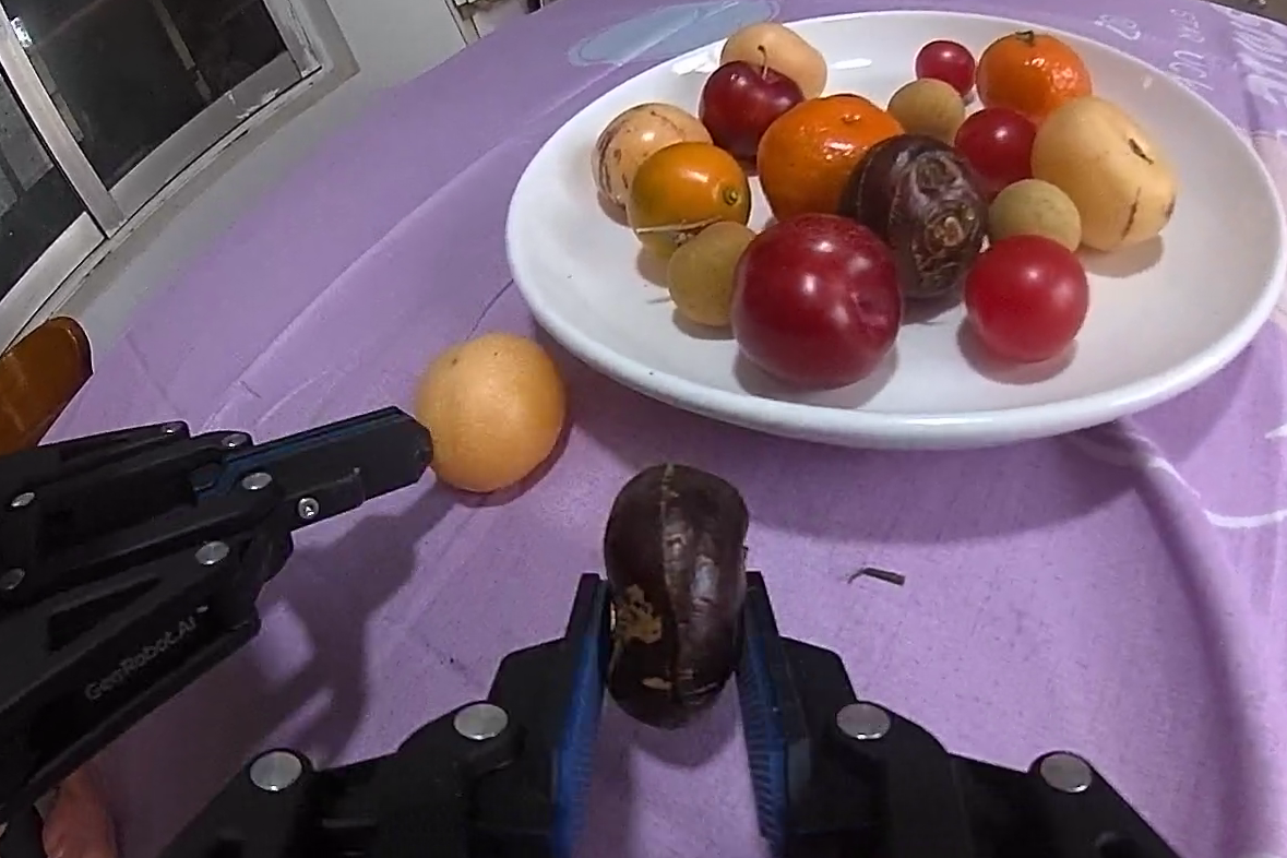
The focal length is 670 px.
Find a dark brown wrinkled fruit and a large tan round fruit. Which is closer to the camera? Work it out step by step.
Dark brown wrinkled fruit: at (675, 531), depth ≈ 10.3 cm
Large tan round fruit: at (492, 407), depth ≈ 16.9 cm
Depths: 10.3 < 16.9
Answer: dark brown wrinkled fruit
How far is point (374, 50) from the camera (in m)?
1.17
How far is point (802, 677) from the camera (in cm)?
9.0
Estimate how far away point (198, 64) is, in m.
1.06
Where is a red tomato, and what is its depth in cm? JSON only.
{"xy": [948, 62], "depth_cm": 23.3}
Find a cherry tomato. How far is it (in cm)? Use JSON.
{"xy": [1026, 289], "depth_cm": 13.6}
